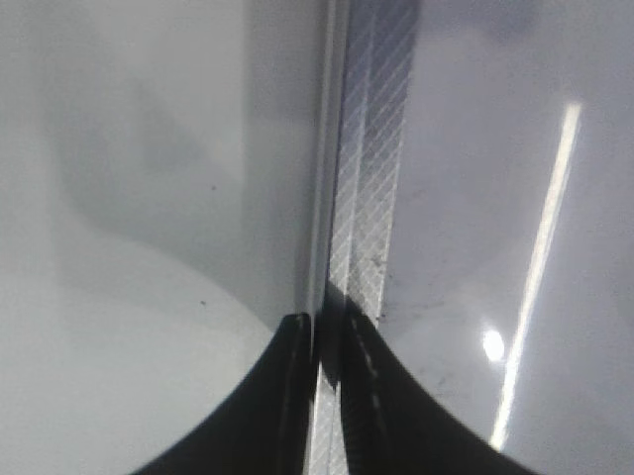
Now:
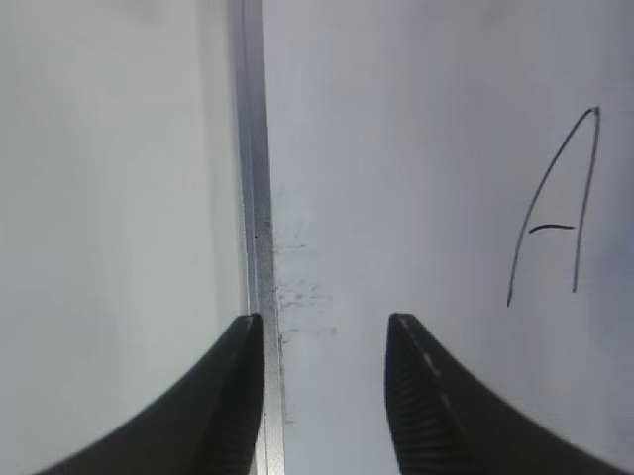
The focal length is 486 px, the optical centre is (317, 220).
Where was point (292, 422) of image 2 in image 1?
out of view
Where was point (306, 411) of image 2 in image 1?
out of view
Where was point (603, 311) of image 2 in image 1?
out of view
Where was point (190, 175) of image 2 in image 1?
[230, 94]
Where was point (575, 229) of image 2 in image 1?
out of view
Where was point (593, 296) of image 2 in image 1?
out of view
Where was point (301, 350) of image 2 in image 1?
hidden
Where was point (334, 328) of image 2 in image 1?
[455, 392]
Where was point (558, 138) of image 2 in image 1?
out of view
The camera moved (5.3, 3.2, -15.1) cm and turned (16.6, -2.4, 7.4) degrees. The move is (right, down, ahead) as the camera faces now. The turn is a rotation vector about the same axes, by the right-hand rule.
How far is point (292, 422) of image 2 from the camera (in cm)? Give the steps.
Match in image 1: out of view, so can't triangulate
Depth ≈ 28.8 cm
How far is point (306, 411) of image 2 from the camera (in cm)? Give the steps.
Match in image 1: out of view, so can't triangulate
Depth ≈ 29.0 cm
